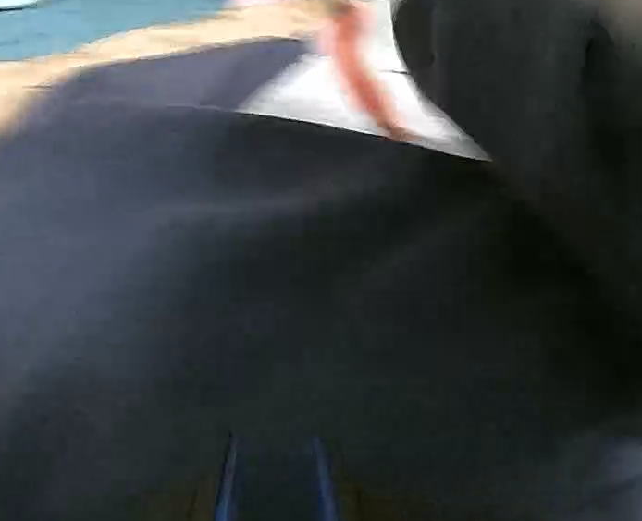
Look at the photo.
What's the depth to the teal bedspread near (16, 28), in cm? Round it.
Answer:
around 25 centimetres
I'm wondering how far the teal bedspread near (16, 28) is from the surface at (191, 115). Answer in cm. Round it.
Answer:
around 16 centimetres
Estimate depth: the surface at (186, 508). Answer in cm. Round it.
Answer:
around 8 centimetres
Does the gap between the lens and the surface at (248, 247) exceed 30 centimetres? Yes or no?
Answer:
no
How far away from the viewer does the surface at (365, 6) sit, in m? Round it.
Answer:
around 0.26 metres
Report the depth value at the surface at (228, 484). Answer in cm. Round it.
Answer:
around 9 centimetres
